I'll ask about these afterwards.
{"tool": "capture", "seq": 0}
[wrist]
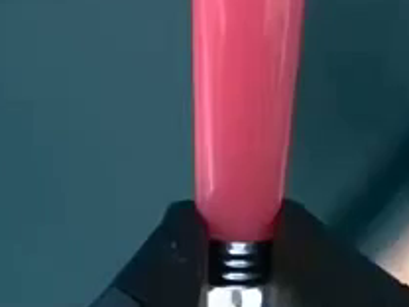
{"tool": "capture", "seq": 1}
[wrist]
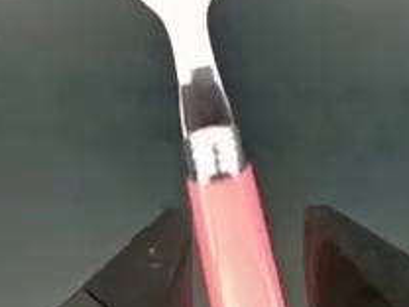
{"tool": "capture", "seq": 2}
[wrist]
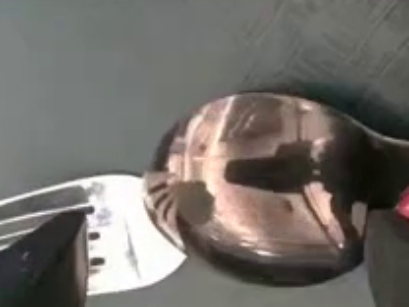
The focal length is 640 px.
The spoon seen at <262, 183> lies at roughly 11.8 cm from the camera.
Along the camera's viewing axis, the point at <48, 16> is 14.9 cm out.
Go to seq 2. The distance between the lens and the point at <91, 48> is 14.6 cm.
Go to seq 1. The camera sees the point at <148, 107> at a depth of 13.5 cm.
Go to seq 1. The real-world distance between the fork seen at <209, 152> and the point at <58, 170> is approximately 3.5 cm.
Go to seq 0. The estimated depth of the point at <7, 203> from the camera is 25.8 cm.
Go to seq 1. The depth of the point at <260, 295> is 12.7 cm.
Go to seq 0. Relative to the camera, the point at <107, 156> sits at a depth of 24.6 cm.
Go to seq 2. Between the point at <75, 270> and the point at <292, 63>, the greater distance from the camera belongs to the point at <292, 63>.
